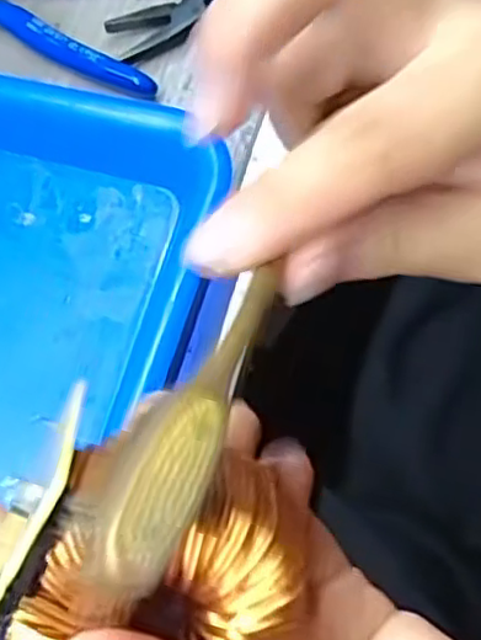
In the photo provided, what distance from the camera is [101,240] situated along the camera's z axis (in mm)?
277

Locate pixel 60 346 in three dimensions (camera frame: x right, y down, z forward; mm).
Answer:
(-63, 8, 266)

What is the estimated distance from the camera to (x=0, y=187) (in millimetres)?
285

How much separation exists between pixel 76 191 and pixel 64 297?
0.042 m

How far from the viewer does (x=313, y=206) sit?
0.144 meters

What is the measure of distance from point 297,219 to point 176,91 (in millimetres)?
172

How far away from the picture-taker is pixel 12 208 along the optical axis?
0.283m

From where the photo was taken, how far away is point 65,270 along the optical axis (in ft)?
0.902

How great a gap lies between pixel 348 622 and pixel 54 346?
0.453 ft

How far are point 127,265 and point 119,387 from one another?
1.72 inches

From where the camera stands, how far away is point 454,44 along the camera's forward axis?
14.3 centimetres

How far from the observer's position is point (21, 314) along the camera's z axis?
27.0 centimetres

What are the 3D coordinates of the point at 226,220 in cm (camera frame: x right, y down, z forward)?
(-0.3, -2.0, 14.6)

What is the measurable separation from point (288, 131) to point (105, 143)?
11.8cm

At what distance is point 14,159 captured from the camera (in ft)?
0.944

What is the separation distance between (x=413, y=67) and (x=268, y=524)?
0.089m

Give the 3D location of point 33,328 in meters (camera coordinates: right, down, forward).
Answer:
(-0.074, 0.002, 0.269)

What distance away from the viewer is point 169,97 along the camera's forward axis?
11.58 inches
